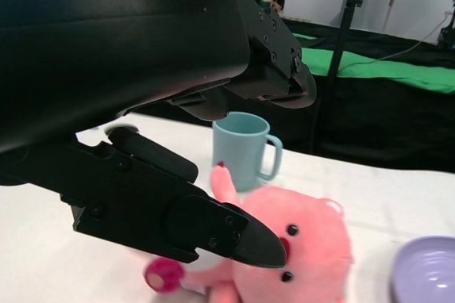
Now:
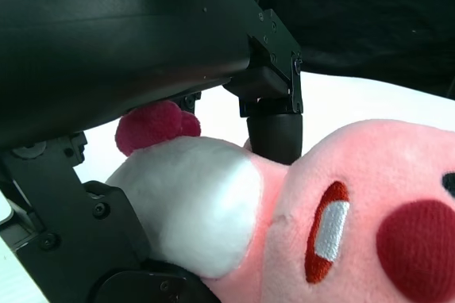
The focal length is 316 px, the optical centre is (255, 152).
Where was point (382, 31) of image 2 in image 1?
[417, 131]
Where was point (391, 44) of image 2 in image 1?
[426, 140]
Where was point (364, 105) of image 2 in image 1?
[438, 191]
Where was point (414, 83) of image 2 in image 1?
[448, 168]
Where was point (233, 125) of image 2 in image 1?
[363, 212]
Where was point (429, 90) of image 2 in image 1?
out of view
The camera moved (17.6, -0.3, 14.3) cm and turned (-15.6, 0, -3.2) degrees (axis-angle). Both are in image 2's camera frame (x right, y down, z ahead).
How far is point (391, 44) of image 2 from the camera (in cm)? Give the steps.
Match in image 1: (426, 140)
Lens distortion: small
Without the rotation = (426, 140) rotated by (15.6, 0, 3.2) degrees = (437, 61)
Disparity in x = 437 − 391 = 46 px
Pixels from centre = 437 − 255 = 182 px
Depth = (focal length × move right − pixels from centre × move ahead) / disparity = (316 × 17.6 − 182 × 14.3) / 46 = (5561.6 − 2602.6) / 46 = 2959 / 46 = 64.3 cm
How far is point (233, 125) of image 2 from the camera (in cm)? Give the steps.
Match in image 1: (363, 212)
Lens distortion: small
Without the rotation = (363, 212) rotated by (15.6, 0, 3.2) degrees = (360, 131)
Disparity in x = 360 − 233 = 127 px
Pixels from centre = 360 − 255 = 105 px
Depth = (focal length × move right − pixels from centre × move ahead) / disparity = (316 × 17.6 − 105 × 14.3) / 127 = (5561.6 − 1501.5) / 127 = 4060.1 / 127 = 32.0 cm
